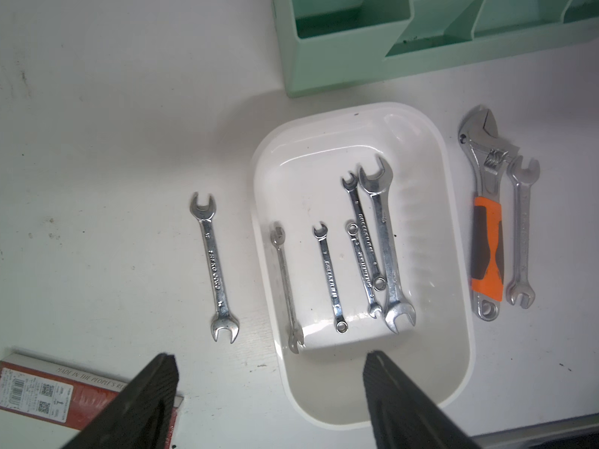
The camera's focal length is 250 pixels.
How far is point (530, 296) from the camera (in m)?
0.27
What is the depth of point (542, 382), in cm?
28.0
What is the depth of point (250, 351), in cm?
27.6
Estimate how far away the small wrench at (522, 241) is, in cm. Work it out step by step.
Real size ≈ 14.1 cm
Edges: (522, 308), (523, 168)
Size in the image = √((523 − 522)² + (308 − 168)²) = 140 px
Distance from the camera = focal length × real size ÷ size in the image = 250 × 14.1 ÷ 140 = 25.2 cm
